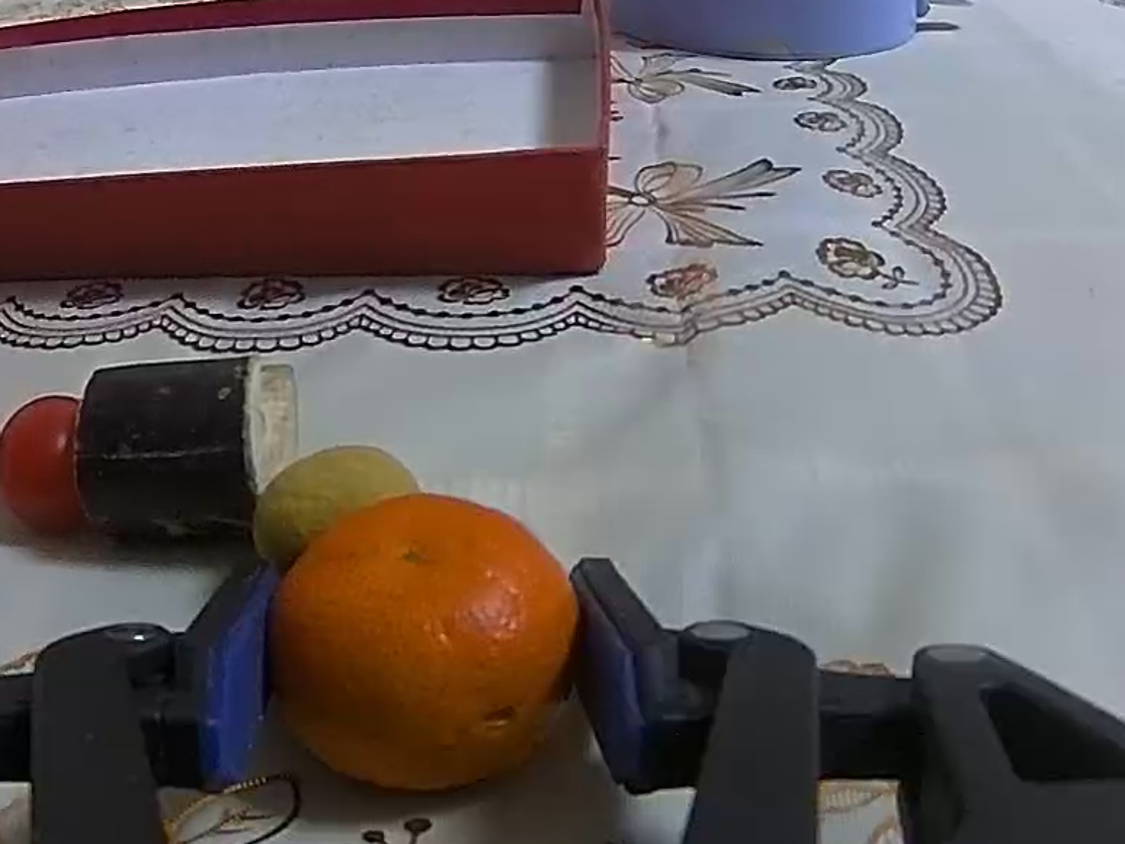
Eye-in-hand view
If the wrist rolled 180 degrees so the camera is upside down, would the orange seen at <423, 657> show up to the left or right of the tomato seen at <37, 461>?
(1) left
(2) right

(1)

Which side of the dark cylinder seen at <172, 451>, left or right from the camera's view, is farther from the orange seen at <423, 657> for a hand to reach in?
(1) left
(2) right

(1)

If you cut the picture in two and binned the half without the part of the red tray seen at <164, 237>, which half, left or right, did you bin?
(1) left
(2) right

(2)

